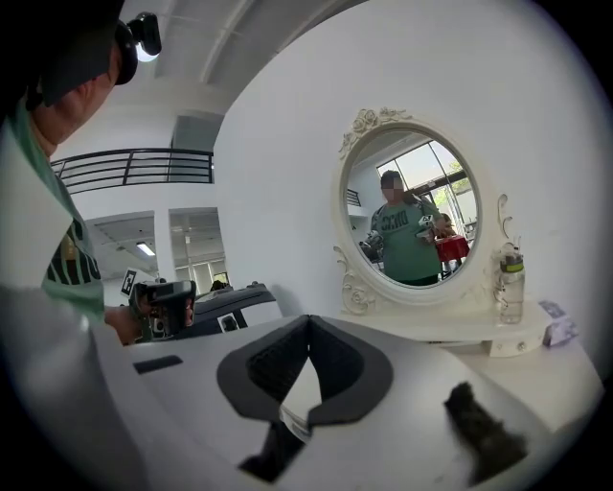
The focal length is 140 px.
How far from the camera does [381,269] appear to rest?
0.512 m

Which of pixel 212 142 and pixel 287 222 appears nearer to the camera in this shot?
pixel 287 222

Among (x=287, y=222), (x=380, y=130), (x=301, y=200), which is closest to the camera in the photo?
(x=380, y=130)

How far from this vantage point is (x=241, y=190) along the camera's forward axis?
129.3 cm

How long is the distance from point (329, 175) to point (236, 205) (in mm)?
1242

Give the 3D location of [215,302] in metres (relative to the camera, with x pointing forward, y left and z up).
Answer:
(0.605, 0.453, -0.276)

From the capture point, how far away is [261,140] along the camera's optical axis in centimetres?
95.0

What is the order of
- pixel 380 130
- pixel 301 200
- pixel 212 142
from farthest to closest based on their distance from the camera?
pixel 212 142
pixel 301 200
pixel 380 130

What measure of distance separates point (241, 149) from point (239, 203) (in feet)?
1.869

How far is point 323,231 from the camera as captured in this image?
2.154 feet

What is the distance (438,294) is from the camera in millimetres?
353

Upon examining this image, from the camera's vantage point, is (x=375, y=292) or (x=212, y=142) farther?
(x=212, y=142)

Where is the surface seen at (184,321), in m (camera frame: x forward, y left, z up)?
(0.224, 0.256, -0.157)

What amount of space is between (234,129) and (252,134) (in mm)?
723

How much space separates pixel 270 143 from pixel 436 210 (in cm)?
102.7

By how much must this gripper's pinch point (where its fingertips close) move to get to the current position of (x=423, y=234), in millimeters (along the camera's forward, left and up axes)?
(295, -386, 90)

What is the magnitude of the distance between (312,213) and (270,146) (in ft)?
2.058

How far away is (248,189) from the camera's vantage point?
117.4cm

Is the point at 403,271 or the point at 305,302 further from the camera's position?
the point at 305,302

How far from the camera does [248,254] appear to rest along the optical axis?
1.328m

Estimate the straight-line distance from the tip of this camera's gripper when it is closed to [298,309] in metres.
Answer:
0.843

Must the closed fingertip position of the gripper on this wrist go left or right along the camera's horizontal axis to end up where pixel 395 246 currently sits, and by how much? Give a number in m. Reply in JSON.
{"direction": "right", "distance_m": 0.318}

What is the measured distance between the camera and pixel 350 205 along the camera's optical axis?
0.571m

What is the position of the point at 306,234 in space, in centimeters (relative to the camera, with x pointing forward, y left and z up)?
(73.7, 1.2, 5.8)

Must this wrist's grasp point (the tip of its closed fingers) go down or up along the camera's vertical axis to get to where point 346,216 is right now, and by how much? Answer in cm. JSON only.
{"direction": "up", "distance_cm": 17.4}

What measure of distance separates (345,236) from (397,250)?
0.203 meters

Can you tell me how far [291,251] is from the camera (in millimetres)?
841
